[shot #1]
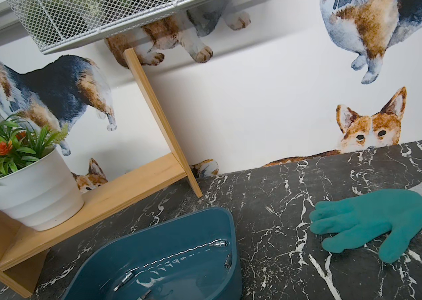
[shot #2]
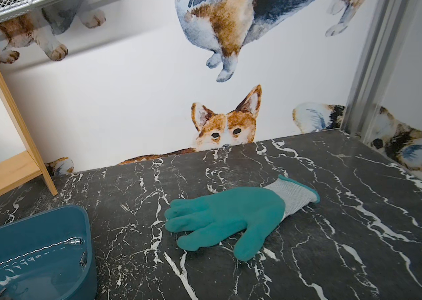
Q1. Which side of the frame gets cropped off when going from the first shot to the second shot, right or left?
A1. left

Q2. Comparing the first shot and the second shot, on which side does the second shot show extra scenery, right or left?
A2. right

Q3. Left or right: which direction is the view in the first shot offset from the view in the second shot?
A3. left

